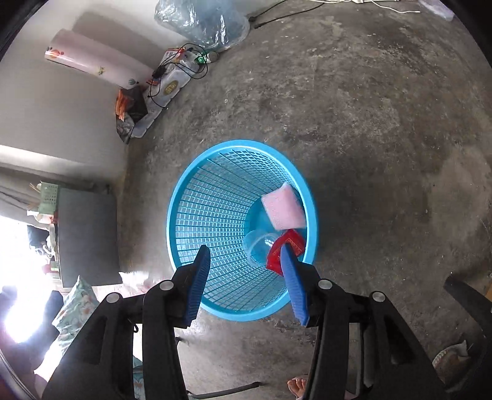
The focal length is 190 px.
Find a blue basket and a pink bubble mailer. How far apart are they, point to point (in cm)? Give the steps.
Blue basket: pixel (216, 206), depth ~ 37.6 cm
Pink bubble mailer: pixel (284, 210), depth ~ 35.7 cm
Difference in the image plane ~ 13.4 cm
Depth difference = 37.6 - 35.7 = 1.9 cm
Straight-line distance = sqrt(difference in the image plane**2 + depth difference**2) = sqrt(13.4**2 + 1.9**2) = 13.5 cm
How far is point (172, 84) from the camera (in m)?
0.71
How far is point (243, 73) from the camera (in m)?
0.56
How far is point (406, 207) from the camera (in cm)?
27.6
